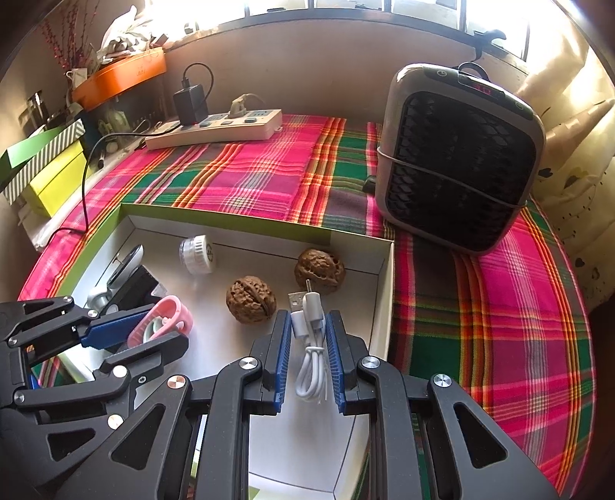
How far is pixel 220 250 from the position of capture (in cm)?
17.2

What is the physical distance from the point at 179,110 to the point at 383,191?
1.152 ft

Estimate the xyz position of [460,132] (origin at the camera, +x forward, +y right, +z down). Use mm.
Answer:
(102, 91, -73)

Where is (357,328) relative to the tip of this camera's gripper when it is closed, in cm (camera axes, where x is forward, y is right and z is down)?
(0.4, 3.0, 0.5)

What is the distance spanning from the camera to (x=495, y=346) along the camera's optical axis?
0.117 meters

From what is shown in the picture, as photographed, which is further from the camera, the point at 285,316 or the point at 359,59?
the point at 359,59

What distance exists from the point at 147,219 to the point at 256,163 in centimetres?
13.7

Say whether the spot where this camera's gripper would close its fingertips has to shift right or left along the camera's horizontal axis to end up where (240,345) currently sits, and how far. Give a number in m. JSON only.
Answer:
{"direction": "left", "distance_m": 0.039}

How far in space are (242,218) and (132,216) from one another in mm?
131

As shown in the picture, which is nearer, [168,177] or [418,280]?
[418,280]

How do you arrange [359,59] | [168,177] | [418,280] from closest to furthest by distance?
[418,280] → [168,177] → [359,59]

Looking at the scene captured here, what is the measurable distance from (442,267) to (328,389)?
120 mm

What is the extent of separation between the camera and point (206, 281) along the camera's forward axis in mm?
156

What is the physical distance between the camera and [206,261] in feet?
0.474

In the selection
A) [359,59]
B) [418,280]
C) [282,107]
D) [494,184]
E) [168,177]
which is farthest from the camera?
[282,107]

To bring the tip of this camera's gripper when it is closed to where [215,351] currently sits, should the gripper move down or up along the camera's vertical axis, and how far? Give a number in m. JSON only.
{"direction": "down", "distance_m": 0.019}

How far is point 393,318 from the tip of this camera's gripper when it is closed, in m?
0.055

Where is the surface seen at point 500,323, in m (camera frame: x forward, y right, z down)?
(0.127, 0.145, 0.049)

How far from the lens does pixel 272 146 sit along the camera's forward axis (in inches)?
11.19

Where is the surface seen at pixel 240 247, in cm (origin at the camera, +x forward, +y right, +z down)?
(17.0, -4.8, -0.8)

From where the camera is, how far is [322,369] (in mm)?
112

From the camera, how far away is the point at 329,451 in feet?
0.299

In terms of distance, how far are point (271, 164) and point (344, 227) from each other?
12.6 centimetres

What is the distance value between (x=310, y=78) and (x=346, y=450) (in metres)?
0.510

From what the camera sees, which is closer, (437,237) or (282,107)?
(437,237)

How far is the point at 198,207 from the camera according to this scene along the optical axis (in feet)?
0.678

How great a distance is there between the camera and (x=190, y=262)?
0.143 m
